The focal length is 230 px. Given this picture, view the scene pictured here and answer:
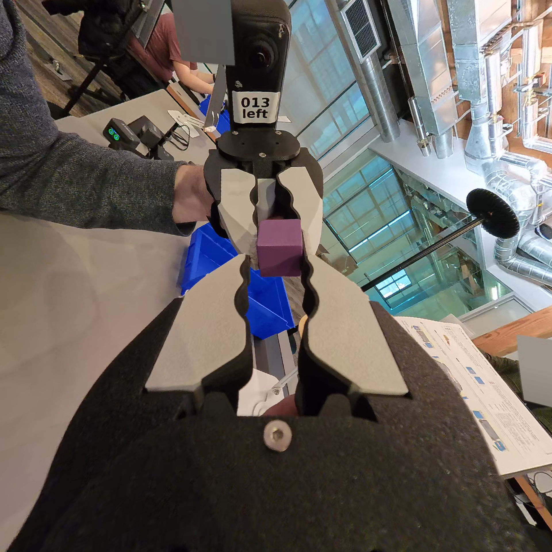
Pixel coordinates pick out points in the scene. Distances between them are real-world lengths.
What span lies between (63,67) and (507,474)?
3291 millimetres

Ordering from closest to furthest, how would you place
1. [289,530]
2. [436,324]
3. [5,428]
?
[289,530]
[5,428]
[436,324]

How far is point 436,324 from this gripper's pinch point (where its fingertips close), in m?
0.59

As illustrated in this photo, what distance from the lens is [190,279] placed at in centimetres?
45.7

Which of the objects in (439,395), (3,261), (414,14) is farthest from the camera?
(414,14)

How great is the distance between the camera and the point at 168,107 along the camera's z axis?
131.0 centimetres

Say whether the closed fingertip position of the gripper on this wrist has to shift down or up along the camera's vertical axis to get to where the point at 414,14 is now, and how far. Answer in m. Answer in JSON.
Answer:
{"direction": "up", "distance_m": 2.634}

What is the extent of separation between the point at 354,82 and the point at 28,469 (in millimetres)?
5984

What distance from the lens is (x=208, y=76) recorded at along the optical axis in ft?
6.24

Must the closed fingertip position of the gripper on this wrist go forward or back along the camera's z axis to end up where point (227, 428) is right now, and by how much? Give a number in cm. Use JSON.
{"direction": "back", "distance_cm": 9.3}

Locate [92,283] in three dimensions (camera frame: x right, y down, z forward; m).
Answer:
(-0.280, 0.012, 0.354)

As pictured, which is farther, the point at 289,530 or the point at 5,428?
the point at 5,428

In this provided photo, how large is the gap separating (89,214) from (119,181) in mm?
60

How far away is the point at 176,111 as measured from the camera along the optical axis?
1.36 metres

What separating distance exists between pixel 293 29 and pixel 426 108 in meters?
2.61

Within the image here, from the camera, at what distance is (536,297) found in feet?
9.82

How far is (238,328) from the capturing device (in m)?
0.08

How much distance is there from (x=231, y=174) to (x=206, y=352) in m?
0.15

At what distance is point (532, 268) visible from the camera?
2784 millimetres

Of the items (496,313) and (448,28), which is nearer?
(448,28)

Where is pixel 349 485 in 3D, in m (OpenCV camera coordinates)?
(0.013, 0.038, 0.043)

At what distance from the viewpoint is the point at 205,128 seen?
1301 mm

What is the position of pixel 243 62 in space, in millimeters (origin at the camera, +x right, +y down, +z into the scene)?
(-23, -151, 164)

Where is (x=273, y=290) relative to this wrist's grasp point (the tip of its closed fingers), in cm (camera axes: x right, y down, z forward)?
(-0.8, 5.5, 58.9)

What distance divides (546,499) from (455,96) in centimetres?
395.3

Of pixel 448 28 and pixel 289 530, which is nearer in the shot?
pixel 289 530

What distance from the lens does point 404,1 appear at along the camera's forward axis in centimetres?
230.2
